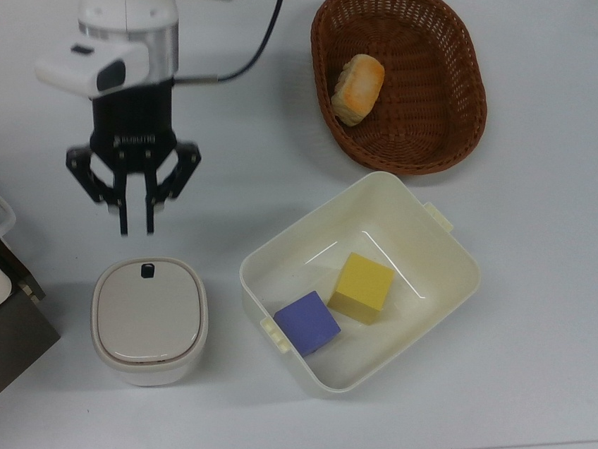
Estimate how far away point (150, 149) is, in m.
0.608
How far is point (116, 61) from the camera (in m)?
0.513
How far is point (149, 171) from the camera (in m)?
0.620
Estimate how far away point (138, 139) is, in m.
0.607
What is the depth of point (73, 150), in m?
0.620
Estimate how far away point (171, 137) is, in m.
0.613
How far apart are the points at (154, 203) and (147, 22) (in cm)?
19.5
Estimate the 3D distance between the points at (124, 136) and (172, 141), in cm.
5.6
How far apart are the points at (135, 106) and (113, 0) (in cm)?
9.5
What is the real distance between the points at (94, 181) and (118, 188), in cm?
2.4
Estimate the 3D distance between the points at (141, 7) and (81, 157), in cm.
16.7
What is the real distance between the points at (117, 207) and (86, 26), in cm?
18.7
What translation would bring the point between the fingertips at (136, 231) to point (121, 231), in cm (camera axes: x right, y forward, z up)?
-1.3, -1.6, 0.1
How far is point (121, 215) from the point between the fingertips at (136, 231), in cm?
3.4
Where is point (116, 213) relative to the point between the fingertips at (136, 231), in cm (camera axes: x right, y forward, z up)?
-1.7, -2.4, 1.9
